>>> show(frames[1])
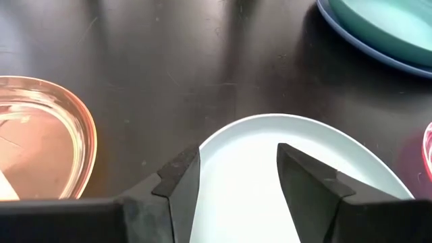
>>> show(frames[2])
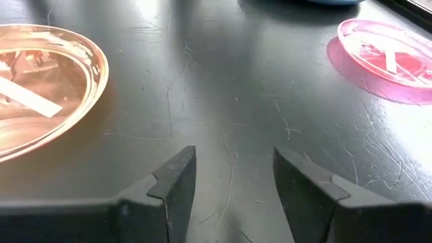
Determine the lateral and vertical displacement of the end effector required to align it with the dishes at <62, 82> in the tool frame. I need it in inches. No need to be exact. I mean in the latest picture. 6 in left, 1 in up
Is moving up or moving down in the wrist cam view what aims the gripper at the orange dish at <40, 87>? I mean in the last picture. up
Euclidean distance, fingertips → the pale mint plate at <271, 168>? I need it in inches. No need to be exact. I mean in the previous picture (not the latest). ~3 in
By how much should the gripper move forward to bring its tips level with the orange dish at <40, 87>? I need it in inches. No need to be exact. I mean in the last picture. ~4 in
